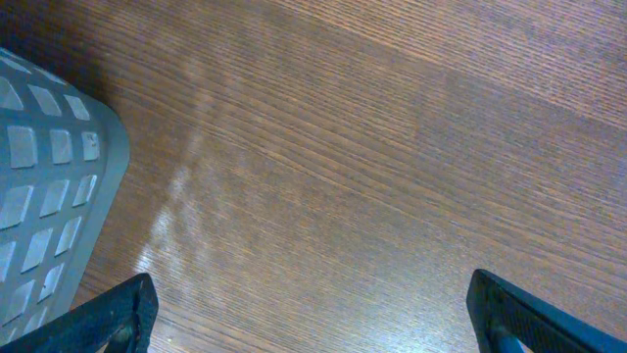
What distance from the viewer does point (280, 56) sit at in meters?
0.23

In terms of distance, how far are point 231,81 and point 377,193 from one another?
0.14 m

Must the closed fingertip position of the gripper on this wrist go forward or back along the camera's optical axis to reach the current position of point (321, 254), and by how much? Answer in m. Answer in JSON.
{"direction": "forward", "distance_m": 0.146}

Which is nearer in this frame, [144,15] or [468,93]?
[468,93]

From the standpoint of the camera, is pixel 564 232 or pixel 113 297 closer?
pixel 113 297

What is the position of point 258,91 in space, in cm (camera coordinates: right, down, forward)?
(-4.1, -6.3, 23.4)

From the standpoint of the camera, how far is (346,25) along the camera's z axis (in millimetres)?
221

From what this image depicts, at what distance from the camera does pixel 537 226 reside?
22.0cm

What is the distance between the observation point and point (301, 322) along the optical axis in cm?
24.9

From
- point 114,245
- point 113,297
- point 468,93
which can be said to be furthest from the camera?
point 114,245

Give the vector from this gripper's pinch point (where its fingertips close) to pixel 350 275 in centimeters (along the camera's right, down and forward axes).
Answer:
(2.8, 4.0, 14.5)

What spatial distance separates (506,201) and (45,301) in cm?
32.9

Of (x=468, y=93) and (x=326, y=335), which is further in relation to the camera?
(x=326, y=335)

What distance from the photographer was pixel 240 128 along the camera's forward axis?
238 millimetres

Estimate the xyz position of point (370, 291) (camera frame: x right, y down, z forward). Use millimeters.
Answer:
(43, 86, 239)

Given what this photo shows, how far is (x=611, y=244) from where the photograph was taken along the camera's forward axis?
0.704 ft

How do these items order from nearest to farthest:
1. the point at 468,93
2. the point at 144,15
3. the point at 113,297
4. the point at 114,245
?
the point at 113,297 → the point at 468,93 → the point at 144,15 → the point at 114,245

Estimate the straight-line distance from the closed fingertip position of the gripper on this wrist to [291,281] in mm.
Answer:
159

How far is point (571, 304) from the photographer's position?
0.22 m

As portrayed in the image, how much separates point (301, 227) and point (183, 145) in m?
0.11

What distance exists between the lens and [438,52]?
215 mm

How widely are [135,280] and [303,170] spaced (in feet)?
0.53

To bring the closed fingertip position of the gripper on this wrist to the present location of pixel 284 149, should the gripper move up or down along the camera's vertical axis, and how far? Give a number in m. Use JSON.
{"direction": "up", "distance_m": 0.054}

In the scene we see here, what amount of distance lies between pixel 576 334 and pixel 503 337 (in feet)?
0.07

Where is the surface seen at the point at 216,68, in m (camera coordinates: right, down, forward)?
(-0.073, -0.081, 0.236)

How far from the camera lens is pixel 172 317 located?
0.864 ft

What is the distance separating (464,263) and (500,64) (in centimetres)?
14.0
